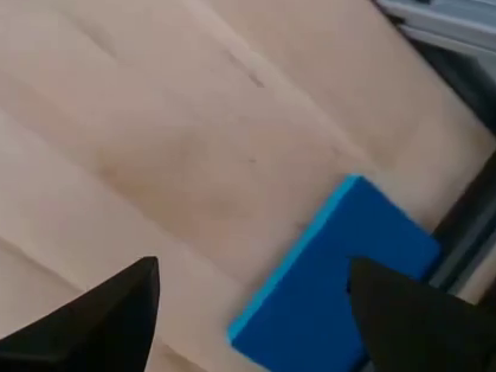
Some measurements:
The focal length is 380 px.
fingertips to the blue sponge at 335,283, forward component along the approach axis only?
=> 7.6 centimeters from the fingertips.
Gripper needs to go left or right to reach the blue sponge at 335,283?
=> Hmm, right.
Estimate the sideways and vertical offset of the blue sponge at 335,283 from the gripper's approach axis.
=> Go 4.8 centimeters right and 4.8 centimeters down.
